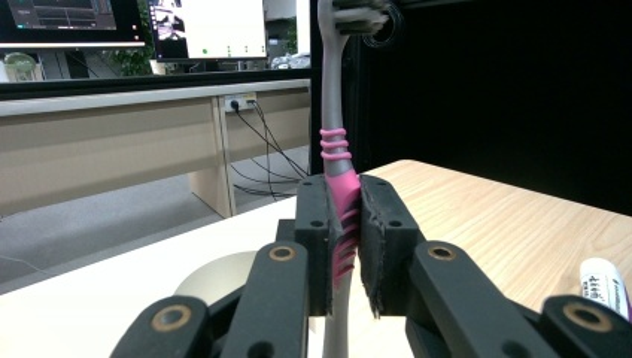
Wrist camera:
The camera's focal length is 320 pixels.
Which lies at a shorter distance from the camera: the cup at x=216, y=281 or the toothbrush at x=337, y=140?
the toothbrush
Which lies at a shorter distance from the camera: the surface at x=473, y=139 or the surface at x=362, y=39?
the surface at x=473, y=139
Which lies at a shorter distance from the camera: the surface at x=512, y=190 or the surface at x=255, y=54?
the surface at x=512, y=190
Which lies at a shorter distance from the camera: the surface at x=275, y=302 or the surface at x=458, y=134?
the surface at x=275, y=302
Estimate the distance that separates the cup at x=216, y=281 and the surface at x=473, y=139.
approx. 121.1 cm
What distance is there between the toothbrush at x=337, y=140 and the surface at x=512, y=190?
approx. 52.7 cm
